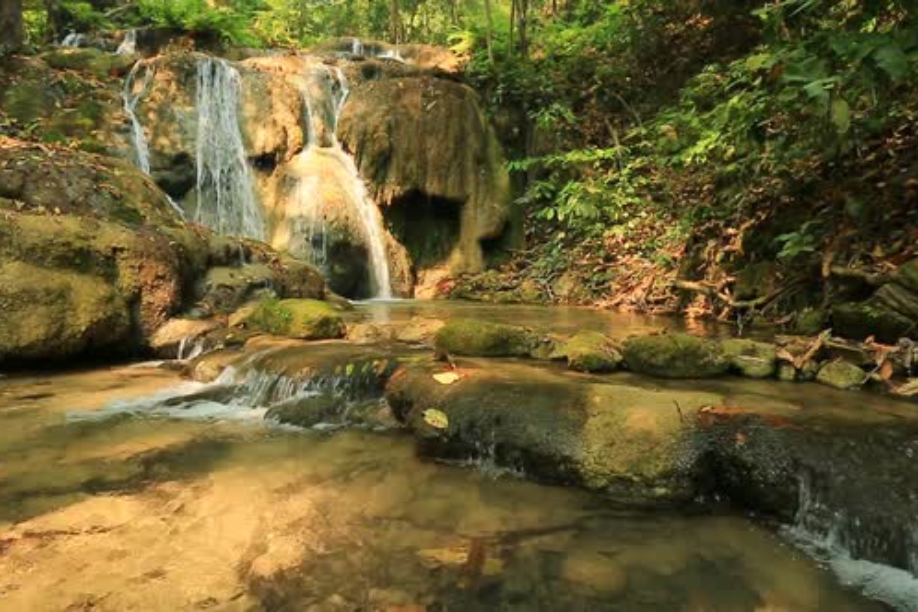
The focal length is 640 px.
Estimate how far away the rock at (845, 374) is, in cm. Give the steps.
Opposite edges: (819, 367), (866, 381)
True size ≈ 32.6 cm
Size in pixels = √((866 - 819)² + (381 - 367)²) = 49 px
Distance from the camera = focal length × true size / size in pixels = 640 × 32.6 / 49 = 425.8 cm
